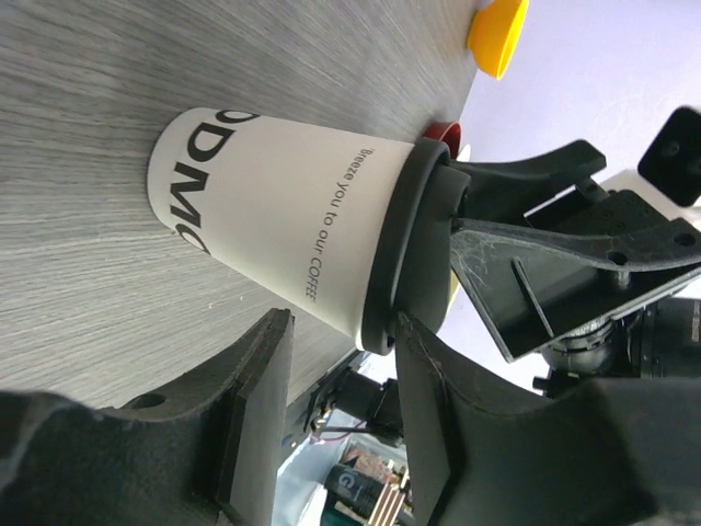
Question: What's farther from the viewpoint: the spot at 117,158 or the spot at 121,347?
Answer: spot at 121,347

Question: What distance is there between the spot at 118,141 and the spot at 121,347? (in millimeters) Leave out the unit.
Answer: 100

Question: For this image, determine the depth of the spot at 652,453. (in millimeters) Leave out the unit.
Answer: 31

Question: So how far away from us is the spot at 418,67 in this picture? (in millimeters) Leave out the unit.
Answer: 466

Question: Find the depth of the spot at 295,149. (in millimeters) Leave out the unit.
Answer: 160

